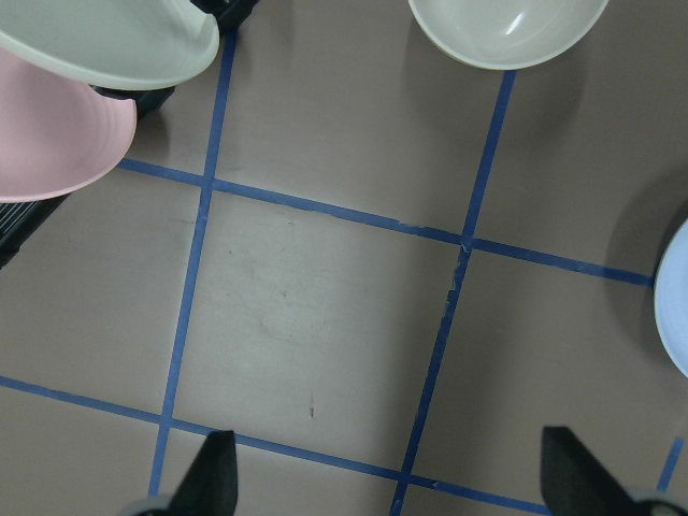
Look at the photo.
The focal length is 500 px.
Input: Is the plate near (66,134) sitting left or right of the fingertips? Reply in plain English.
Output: It's left for the plate near (66,134).
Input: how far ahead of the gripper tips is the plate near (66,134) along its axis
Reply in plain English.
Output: 274 mm along the approach axis.
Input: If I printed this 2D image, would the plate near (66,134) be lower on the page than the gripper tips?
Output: No.
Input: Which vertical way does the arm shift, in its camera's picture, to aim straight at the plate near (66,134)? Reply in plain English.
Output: Camera frame says up.
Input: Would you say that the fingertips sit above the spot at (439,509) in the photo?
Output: Yes.
